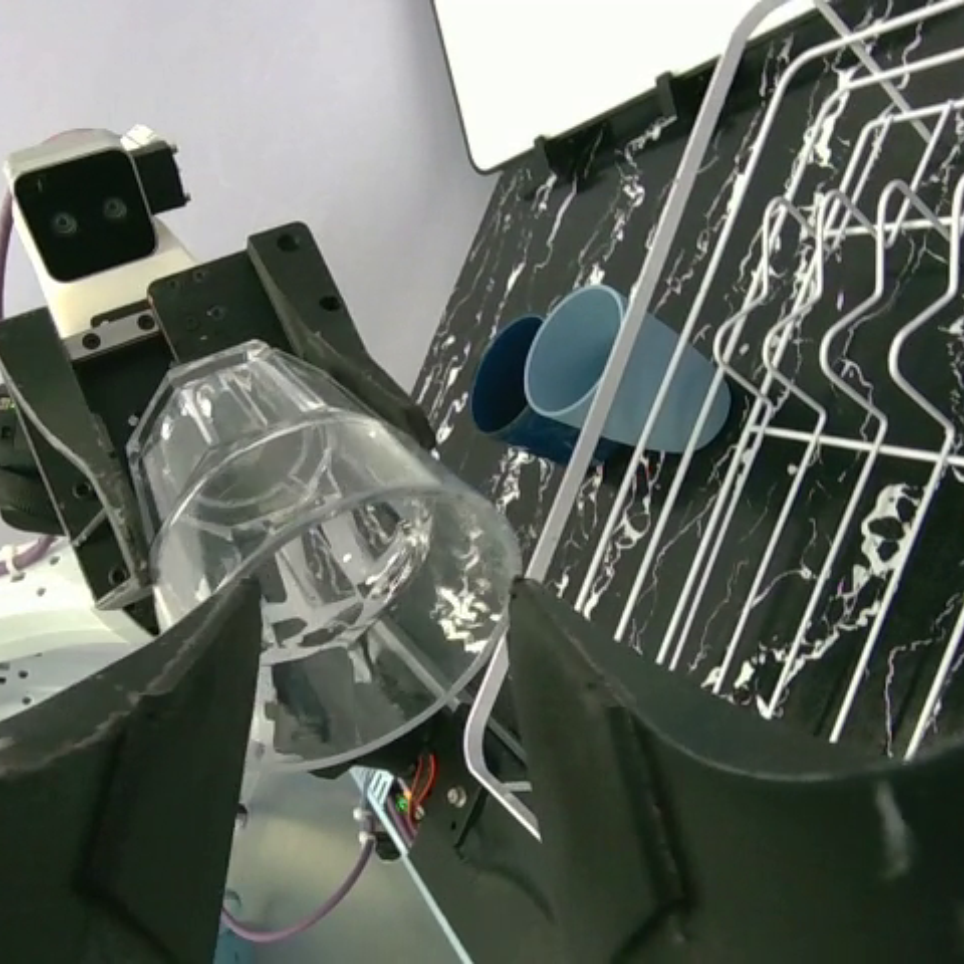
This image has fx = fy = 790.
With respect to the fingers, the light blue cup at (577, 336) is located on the right.
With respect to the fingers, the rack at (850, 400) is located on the right.
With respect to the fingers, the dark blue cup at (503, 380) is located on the right.
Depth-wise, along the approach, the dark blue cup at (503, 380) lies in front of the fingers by thirty-four centimetres.
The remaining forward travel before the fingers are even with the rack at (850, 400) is twenty-one centimetres.
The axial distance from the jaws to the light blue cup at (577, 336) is twenty-nine centimetres.
